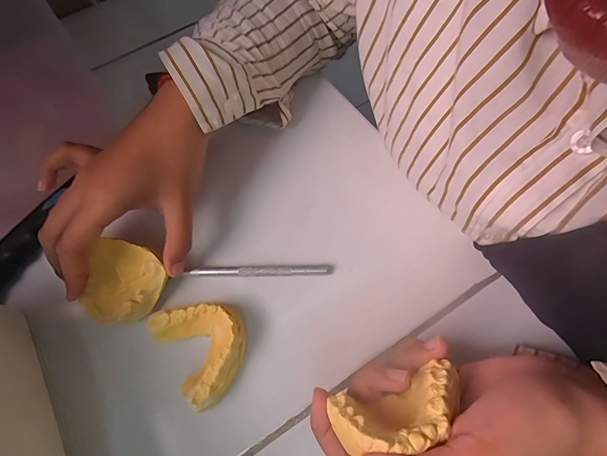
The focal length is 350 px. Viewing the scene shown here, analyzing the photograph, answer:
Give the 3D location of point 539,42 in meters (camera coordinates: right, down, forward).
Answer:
(0.107, -0.084, 0.160)

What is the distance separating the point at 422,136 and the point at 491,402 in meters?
0.153

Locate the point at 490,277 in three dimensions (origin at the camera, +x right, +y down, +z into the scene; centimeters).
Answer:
(13.6, 3.6, 25.6)

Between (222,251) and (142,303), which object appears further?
(222,251)

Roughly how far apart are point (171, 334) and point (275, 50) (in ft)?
0.748

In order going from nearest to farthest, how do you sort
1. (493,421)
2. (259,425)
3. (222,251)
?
(493,421), (259,425), (222,251)

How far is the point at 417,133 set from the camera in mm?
229

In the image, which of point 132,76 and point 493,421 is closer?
point 493,421

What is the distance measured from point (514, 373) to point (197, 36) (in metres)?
0.295

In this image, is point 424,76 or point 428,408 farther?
point 424,76

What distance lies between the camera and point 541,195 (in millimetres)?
168

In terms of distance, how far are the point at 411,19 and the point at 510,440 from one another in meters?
0.213

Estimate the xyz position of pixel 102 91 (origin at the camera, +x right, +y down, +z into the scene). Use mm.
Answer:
(-232, -158, 407)

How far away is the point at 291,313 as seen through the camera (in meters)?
0.258

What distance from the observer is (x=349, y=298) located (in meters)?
0.259

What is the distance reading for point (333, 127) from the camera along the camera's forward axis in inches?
12.90

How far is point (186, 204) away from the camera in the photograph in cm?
24.4

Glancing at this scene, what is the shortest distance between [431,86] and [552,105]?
64 mm

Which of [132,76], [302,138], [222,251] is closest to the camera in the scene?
[222,251]

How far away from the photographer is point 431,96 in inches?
8.27

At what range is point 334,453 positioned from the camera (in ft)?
0.591

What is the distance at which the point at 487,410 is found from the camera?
0.151 metres

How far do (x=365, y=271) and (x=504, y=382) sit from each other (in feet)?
0.381
